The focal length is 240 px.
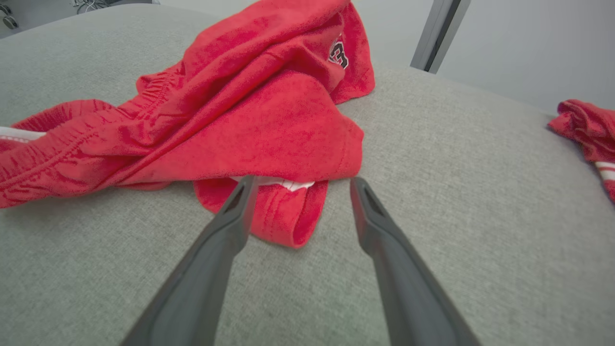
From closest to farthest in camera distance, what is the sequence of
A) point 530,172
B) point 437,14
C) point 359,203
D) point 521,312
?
point 359,203 < point 521,312 < point 530,172 < point 437,14

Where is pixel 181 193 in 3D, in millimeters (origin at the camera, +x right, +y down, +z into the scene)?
(-79, 15, 147)

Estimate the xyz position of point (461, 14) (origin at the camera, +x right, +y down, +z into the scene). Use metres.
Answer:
(0.311, -0.313, 0.457)

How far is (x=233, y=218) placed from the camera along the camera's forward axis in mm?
81

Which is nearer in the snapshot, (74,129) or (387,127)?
(74,129)

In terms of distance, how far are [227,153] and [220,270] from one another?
74mm

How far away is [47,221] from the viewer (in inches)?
5.30

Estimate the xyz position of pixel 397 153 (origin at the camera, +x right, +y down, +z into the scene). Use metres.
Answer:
(0.069, -0.013, 0.179)

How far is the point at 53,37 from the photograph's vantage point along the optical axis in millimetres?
305

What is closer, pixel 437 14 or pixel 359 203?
pixel 359 203

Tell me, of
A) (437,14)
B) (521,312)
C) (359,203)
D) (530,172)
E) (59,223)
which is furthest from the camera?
(437,14)

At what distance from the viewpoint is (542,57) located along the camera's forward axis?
432mm

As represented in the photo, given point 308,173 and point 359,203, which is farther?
point 308,173

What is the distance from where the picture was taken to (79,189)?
0.409ft

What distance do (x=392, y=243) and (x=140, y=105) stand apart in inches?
6.61

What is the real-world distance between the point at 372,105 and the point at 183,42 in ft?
0.829

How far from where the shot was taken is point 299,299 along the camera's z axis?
113 millimetres

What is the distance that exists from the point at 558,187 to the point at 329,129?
0.613ft

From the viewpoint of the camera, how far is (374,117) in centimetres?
20.9

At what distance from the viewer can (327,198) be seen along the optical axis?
0.147 metres

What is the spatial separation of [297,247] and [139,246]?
0.088 m

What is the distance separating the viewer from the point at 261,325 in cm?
10.6

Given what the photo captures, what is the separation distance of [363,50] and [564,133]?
21.8 centimetres
